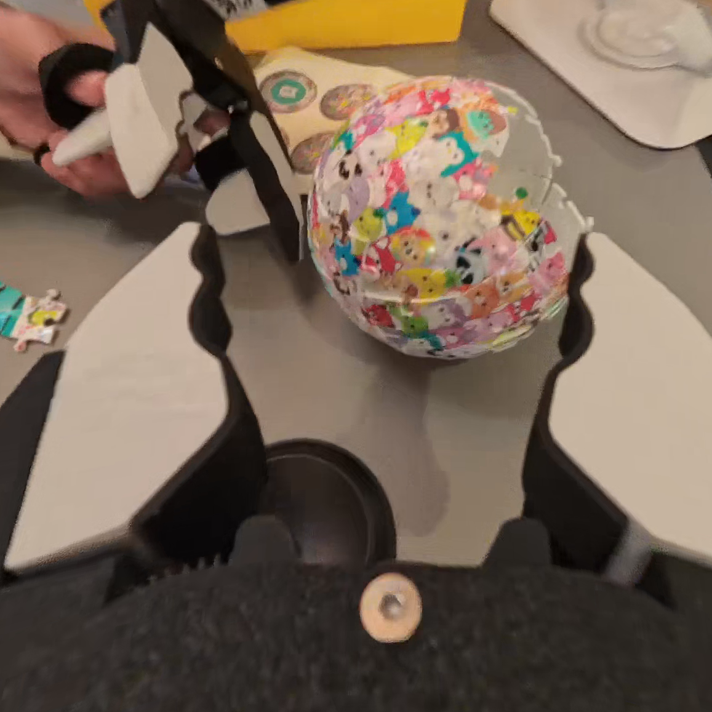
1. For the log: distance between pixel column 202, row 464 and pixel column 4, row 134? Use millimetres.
About 302 millimetres, straight-line.
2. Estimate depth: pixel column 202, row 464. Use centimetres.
Depth: 7.2 centimetres.
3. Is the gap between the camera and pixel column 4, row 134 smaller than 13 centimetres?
nope
